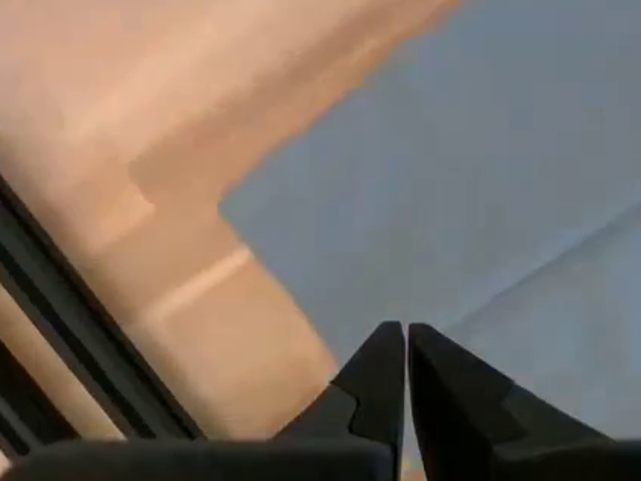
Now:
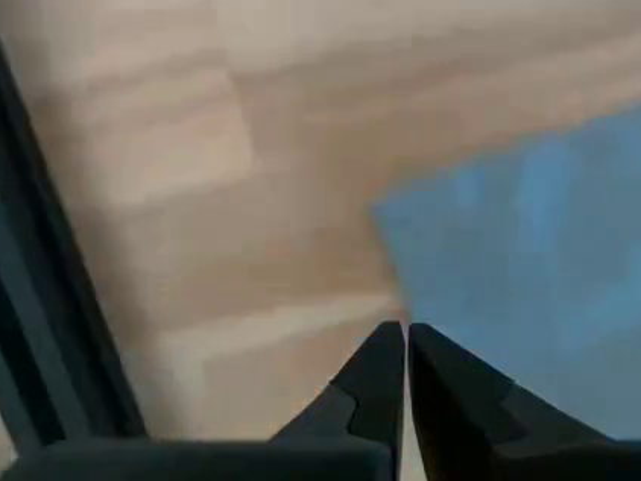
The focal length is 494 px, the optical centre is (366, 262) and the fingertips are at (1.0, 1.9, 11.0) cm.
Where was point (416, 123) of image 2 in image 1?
[232, 151]
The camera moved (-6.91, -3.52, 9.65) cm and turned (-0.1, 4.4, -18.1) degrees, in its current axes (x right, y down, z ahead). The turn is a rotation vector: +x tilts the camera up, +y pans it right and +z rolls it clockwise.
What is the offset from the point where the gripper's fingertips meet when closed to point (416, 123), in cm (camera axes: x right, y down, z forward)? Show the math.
Match in image 1: (232, 151)
Lens distortion: small
Corrected for the turn = (232, 151) rotated by (0.1, -4.4, 18.1) degrees = (234, 105)
Shift in x = 234 - 416 = -182 px
Pixels from centre = 234 - 366 = -132 px
Depth = (focal length * move right - pixels from centre * move ahead) / shift = (494 * (-6.91) - (-132) * 9.65) / (-182) = (-3413.54 - (-1273.8)) / (-182) = -2139.74 / (-182) = 11.8 cm
Right of the camera = (x - centre x) * depth / focal length = (416 - 366) * 11.8 / 494 = 1.2 cm
Down from the camera = (y - centre y) * depth / focal length = (123 - 262) * 11.8 / 494 = -3.3 cm
Offset = (right, down, depth) - fingertips = (1.2, -3.3, 11.8) - (1.0, 1.9, 11.0) = (0.2, -5.2, 0.8) cm
Between the fingers? no
